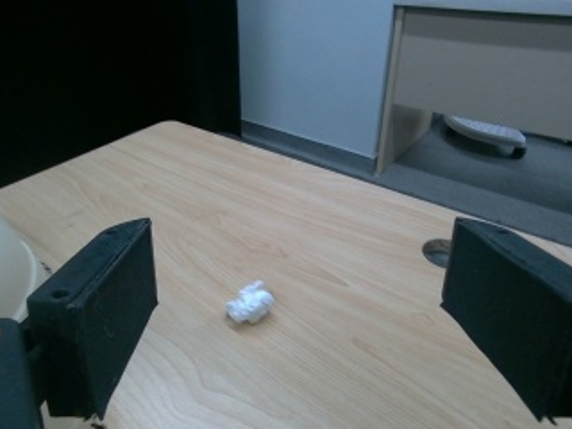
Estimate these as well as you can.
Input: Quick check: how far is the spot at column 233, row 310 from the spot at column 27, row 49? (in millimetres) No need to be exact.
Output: 1220 millimeters
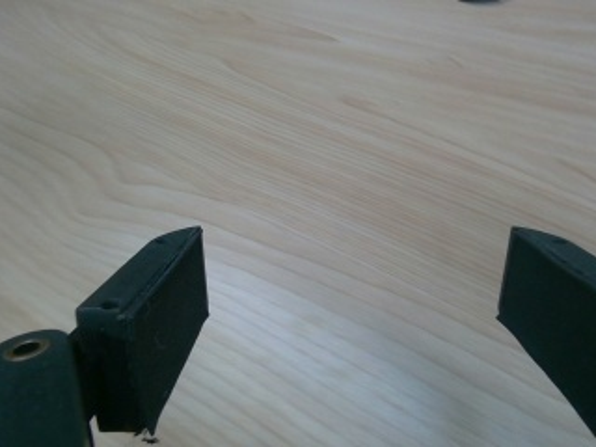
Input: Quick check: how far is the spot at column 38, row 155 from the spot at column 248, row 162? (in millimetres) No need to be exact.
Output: 126 millimeters
